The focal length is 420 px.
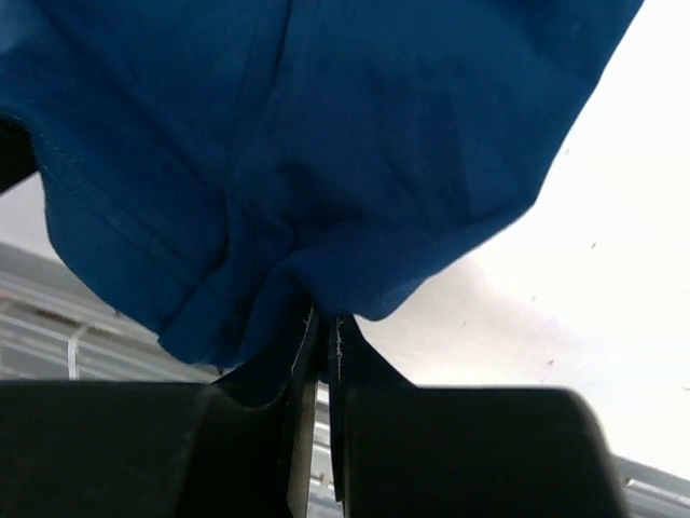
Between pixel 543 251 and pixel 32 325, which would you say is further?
pixel 32 325

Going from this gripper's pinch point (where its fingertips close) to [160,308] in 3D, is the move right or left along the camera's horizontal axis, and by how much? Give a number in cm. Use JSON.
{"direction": "left", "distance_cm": 8.0}

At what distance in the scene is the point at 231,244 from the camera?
0.600 ft

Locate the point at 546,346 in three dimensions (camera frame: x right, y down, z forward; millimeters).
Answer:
(98, 40, 205)

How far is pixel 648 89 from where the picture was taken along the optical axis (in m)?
0.16

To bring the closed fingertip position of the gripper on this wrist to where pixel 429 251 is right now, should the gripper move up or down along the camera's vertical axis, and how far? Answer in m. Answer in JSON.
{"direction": "up", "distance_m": 0.022}

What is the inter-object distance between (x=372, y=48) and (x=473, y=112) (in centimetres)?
4.5

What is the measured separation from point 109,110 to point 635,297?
0.807 ft

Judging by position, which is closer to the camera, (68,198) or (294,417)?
(294,417)

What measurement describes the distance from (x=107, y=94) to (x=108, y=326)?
0.13 meters

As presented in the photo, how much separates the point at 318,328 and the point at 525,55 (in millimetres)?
122

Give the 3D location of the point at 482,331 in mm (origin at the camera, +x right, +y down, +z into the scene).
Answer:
(67, 32, 206)

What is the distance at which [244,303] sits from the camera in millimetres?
188

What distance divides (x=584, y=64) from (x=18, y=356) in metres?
0.33

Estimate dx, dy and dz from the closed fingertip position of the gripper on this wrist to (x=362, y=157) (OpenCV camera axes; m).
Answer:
(0.013, -0.061, 0.022)

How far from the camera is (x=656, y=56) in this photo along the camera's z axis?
0.498 ft

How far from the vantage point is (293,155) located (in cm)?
17.2

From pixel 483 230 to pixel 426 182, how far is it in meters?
0.03

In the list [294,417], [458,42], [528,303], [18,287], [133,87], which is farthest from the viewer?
[18,287]

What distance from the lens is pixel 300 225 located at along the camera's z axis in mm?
183

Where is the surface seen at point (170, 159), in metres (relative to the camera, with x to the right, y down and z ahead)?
(-0.076, -0.046, 0.182)

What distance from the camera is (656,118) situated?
0.16m

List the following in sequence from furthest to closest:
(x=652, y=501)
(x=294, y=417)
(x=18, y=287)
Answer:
(x=18, y=287) → (x=294, y=417) → (x=652, y=501)

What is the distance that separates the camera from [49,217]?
0.19m

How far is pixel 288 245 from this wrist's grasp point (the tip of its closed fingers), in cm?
4.3

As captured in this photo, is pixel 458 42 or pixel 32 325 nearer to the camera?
pixel 458 42

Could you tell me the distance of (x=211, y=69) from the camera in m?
0.17
